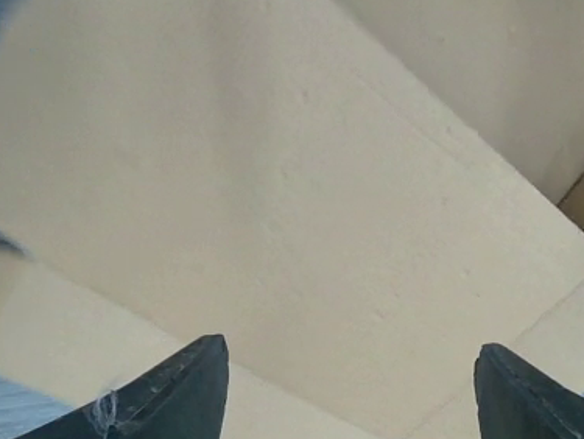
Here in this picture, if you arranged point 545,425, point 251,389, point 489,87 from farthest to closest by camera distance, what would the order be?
1. point 489,87
2. point 251,389
3. point 545,425

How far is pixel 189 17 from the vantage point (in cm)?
25.4

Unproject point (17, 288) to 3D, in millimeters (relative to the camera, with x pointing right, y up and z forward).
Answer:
(-132, -34, 308)

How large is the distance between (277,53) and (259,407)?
0.617 ft

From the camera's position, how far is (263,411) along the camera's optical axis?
33.7cm

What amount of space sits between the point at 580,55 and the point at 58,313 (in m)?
0.332

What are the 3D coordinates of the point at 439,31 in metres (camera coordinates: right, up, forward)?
(0.082, 0.103, 0.339)

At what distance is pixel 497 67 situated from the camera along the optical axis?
353mm

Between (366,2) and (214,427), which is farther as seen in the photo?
(366,2)

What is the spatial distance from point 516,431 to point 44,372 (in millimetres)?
272

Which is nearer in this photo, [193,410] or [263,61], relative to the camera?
[193,410]

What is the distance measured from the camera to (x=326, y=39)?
27.0 cm

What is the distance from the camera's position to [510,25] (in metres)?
0.350

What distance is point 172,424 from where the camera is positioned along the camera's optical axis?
0.347 feet

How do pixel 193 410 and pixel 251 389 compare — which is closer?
pixel 193 410

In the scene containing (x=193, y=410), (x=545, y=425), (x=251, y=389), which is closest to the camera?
(x=545, y=425)

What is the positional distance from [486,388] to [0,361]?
0.264 m

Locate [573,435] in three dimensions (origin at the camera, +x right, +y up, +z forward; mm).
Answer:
(40, -31, 81)

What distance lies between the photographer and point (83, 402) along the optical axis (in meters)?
0.319

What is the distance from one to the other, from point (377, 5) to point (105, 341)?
8.78 inches

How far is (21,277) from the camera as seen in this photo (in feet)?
1.006

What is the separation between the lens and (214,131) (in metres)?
0.270

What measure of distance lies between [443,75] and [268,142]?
126 mm
